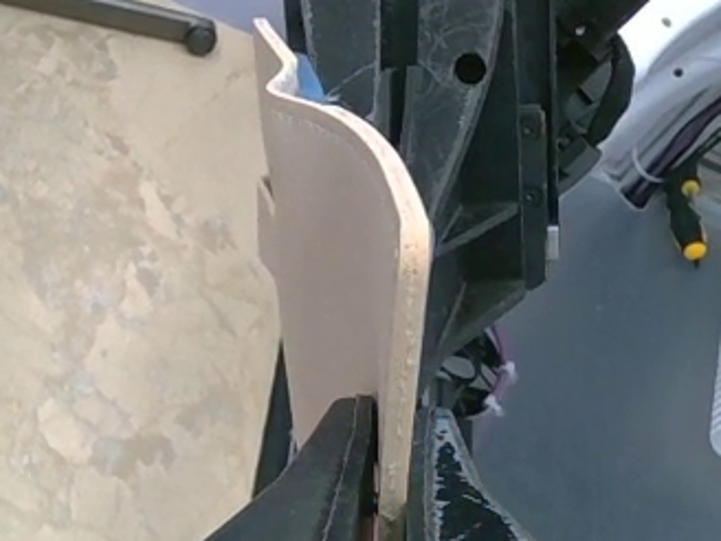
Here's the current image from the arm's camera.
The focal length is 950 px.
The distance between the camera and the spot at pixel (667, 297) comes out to 839 mm.
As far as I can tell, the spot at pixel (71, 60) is 721 mm from the camera.
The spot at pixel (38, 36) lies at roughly 722 mm from the camera.
